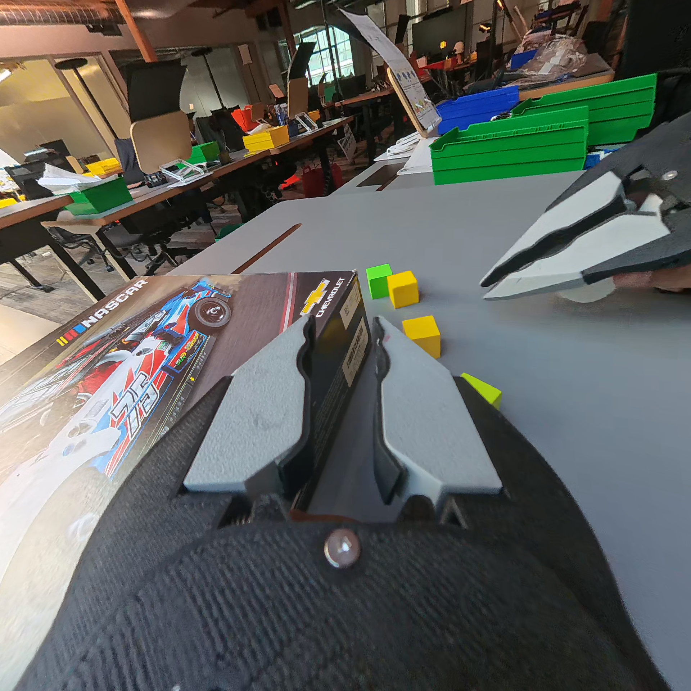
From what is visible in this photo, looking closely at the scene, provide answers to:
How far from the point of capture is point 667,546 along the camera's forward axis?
0.412 ft

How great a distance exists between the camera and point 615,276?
20.3cm

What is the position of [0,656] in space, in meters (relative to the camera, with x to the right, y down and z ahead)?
(-0.108, 0.098, 0.091)

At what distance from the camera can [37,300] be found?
285.0cm

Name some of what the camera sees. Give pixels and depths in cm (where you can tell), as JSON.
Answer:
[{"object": "yellow cube", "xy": [424, 334], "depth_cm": 22.2}, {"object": "lime cube", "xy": [484, 391]}, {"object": "green cube", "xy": [378, 280], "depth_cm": 30.6}, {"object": "printed cardboard box", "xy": [179, 336], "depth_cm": 21.3}, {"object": "matte grey table", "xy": [560, 411], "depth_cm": 18.0}]

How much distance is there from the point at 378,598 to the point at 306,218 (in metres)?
0.628

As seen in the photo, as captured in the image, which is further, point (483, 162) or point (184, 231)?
point (184, 231)

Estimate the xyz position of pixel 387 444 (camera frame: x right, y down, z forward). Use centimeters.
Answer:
(1.0, 2.5, 7.2)

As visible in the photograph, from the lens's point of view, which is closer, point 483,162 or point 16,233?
point 483,162

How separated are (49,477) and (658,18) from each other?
2.446 meters

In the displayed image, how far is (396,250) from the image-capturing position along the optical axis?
395 millimetres

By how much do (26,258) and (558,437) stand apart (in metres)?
6.387

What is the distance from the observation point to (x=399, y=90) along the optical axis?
933 mm

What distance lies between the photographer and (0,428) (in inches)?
7.02

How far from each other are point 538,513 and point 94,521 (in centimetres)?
15.9

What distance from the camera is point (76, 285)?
116.63 inches

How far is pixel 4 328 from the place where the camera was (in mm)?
2486

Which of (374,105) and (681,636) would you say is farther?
(374,105)
